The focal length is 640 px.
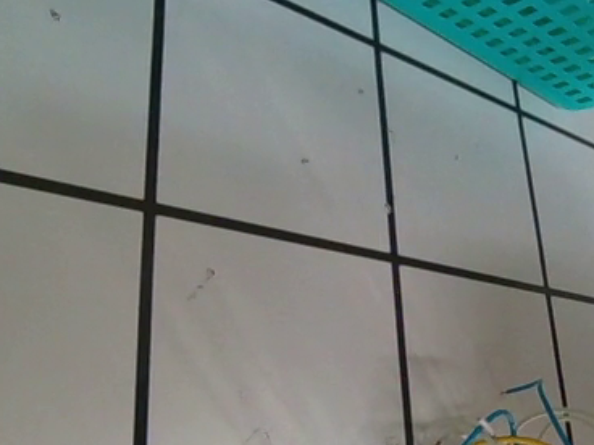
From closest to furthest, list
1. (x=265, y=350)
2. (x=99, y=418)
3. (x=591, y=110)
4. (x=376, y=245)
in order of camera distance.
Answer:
(x=99, y=418)
(x=265, y=350)
(x=376, y=245)
(x=591, y=110)

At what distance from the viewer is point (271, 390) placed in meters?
0.20

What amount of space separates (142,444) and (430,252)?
0.14m

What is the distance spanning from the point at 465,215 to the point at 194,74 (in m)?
0.13

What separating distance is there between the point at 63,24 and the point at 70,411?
0.379 ft

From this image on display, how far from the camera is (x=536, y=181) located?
32.7 cm

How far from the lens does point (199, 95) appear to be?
22.2 centimetres

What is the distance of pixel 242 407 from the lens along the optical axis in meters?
0.19

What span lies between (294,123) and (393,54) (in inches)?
3.01

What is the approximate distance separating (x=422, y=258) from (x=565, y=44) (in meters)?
0.13

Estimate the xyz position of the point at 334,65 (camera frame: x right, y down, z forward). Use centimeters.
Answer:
(1.6, -6.4, 26.7)

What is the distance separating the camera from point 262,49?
0.807 feet

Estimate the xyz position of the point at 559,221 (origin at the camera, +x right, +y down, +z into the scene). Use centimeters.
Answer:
(13.8, 0.0, 32.7)

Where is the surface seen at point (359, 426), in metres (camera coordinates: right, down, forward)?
(0.021, 0.070, 0.213)

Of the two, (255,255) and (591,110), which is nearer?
(255,255)

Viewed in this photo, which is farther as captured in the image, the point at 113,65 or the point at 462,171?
the point at 462,171

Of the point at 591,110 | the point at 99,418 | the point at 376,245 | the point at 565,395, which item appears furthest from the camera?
the point at 591,110

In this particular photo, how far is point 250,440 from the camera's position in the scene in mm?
189

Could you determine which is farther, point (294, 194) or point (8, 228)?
point (294, 194)

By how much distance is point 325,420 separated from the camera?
0.21 metres

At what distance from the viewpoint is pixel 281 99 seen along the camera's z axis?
9.59 inches

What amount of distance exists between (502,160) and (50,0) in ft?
0.70

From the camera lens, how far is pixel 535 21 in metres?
0.28
